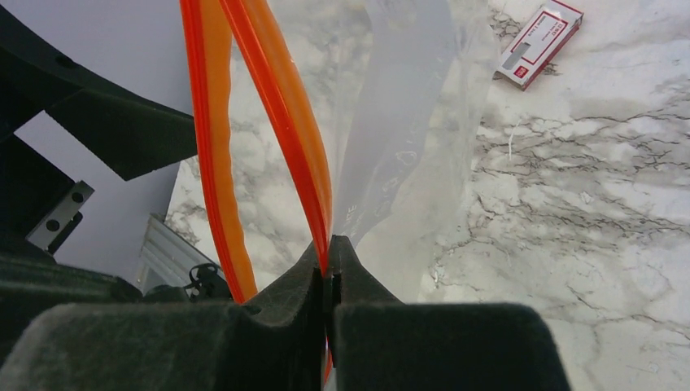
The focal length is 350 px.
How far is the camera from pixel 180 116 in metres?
0.170

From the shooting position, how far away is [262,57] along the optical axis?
8.7 cm

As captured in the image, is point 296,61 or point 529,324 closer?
point 529,324

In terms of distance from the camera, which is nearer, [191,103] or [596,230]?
[596,230]

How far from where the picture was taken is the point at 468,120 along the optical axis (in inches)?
14.39

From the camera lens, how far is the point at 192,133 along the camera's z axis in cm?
17.5

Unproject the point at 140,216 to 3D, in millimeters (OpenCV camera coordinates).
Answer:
(-398, 35, 673)

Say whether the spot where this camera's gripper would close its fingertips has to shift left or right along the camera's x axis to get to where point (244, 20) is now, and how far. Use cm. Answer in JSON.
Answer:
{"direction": "left", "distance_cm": 1.7}

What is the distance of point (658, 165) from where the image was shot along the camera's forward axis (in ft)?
0.917

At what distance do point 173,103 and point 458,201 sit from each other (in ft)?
1.776

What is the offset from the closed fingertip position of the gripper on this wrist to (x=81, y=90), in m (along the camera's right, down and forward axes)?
(-0.117, -0.069, 0.013)

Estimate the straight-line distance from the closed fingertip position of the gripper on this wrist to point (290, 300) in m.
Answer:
0.070

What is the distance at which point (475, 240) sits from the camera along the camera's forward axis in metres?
0.354

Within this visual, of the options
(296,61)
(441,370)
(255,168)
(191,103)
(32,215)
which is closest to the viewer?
(441,370)

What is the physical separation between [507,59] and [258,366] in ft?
1.205

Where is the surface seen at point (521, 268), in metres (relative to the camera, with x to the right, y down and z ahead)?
(0.163, 0.066, 0.329)

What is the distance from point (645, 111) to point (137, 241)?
78.4 cm

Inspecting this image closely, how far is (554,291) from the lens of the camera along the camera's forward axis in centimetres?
31.4

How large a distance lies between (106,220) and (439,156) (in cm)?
59.2

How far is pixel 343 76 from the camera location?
1.453ft

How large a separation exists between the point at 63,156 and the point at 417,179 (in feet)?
1.769

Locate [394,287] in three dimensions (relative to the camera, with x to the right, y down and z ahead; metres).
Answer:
(0.053, 0.102, 0.399)

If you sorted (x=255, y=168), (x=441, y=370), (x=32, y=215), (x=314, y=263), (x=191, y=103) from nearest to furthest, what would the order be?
1. (x=441, y=370)
2. (x=314, y=263)
3. (x=32, y=215)
4. (x=255, y=168)
5. (x=191, y=103)

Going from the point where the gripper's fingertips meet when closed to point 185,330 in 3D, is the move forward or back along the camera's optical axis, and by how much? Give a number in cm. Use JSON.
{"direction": "back", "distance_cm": 11.7}

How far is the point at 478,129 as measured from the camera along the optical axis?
0.359m

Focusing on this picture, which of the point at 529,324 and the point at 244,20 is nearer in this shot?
the point at 529,324

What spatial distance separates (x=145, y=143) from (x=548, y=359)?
7.84 inches
